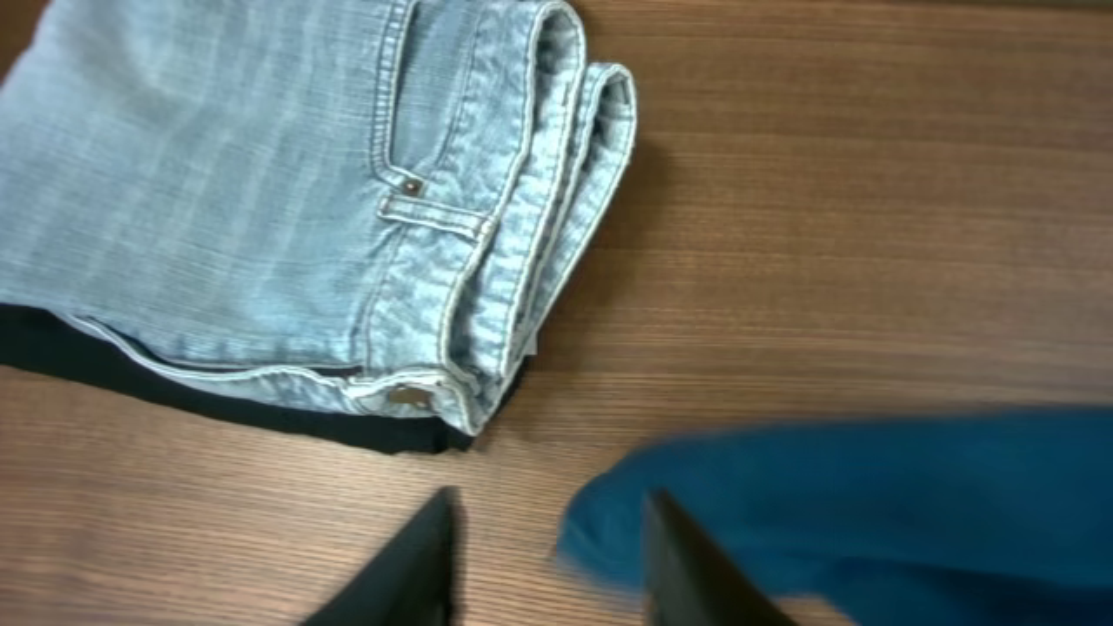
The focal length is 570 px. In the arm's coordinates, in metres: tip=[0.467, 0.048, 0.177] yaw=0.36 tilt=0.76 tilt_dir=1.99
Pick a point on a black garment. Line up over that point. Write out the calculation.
Black garment: at (47, 348)
Where the gripper would land: (577, 497)
Offset right in the picture ≈ -0.268 m
Offset up in the picture ≈ 0.070 m
Picture right, in the arm's axes = (cos(yaw), sin(yaw)) = (cos(0.36), sin(0.36)) = (0.936, 0.352)
Picture up, in the arm's axes = (-sin(yaw), cos(yaw)) = (-0.352, 0.936)
Move = offset right * picture right + offset up * picture up = -0.268 * (0.936, 0.352) + 0.070 * (-0.352, 0.936) = (-0.275, -0.029) m
Target = tip + move = (0.467, 0.048) + (-0.275, -0.029) = (0.192, 0.019) m
Length of the move = sqrt((-0.275)^2 + (-0.029)^2) = 0.277 m
Lined up before moving (within 0.02 m)? 0.277 >= 0.02, so no
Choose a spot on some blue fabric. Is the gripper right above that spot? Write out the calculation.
Blue fabric: at (933, 520)
Where the gripper would land: (577, 497)
Offset right in the picture ≈ 0.167 m
Offset up in the picture ≈ -0.011 m
Picture right, in the arm's axes = (cos(yaw), sin(yaw)) = (cos(0.36), sin(0.36)) = (0.936, 0.352)
Picture up, in the arm's axes = (-sin(yaw), cos(yaw)) = (-0.352, 0.936)
Move = offset right * picture right + offset up * picture up = 0.167 * (0.936, 0.352) + (-0.011) * (-0.352, 0.936) = (0.160, 0.048) m
Target = tip + move = (0.467, 0.048) + (0.160, 0.048) = (0.627, 0.096) m
Length of the move = sqrt(0.160^2 + 0.048^2) = 0.167 m
Lined up (within 0.02 m)? 0.167 >= 0.02, so no
